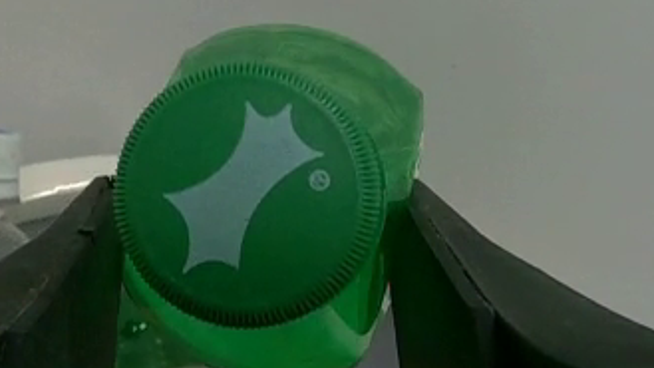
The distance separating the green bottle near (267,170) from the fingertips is 0.9 in.
